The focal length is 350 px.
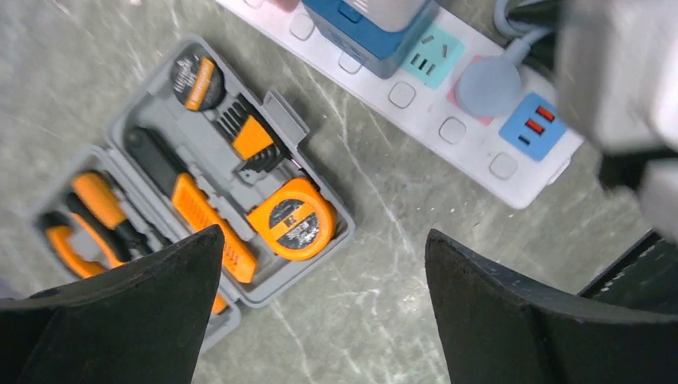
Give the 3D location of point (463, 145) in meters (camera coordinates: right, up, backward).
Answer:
(0.085, 0.033, -0.235)

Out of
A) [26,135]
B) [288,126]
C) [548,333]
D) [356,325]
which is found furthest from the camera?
[26,135]

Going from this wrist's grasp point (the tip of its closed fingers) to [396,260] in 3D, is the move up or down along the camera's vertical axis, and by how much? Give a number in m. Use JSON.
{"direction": "down", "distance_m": 0.038}

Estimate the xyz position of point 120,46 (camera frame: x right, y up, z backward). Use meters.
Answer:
(-0.188, 0.128, -0.295)

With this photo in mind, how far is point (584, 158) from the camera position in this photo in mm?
252

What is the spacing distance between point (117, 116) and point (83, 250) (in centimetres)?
13.1

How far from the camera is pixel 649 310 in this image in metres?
0.261

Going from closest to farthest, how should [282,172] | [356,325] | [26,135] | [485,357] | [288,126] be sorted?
[485,357], [288,126], [282,172], [356,325], [26,135]

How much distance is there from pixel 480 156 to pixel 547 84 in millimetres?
60

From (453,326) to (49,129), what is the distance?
0.388 metres

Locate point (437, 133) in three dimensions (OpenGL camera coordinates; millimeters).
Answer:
(68, 42, -236)

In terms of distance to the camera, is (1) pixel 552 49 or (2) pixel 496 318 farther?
(1) pixel 552 49

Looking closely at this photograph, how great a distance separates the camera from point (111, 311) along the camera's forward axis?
75mm

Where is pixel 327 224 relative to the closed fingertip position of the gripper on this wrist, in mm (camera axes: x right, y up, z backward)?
(-2, -6, -115)

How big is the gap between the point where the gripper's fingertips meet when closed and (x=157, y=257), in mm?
66

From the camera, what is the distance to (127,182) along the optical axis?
0.951 ft

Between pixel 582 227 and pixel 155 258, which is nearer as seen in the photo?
pixel 155 258

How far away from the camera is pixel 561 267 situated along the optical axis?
269 millimetres

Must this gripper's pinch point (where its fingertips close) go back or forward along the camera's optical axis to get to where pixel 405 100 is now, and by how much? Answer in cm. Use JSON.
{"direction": "forward", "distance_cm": 8.7}

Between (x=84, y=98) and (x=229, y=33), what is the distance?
15.3cm

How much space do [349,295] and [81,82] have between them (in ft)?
1.008

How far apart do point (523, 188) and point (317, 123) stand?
0.521ft

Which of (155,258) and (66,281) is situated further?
(66,281)

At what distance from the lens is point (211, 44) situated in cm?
28.2

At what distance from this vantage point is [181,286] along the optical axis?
0.353ft

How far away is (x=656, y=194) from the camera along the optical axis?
0.308 feet

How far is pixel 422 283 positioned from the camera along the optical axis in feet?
0.949
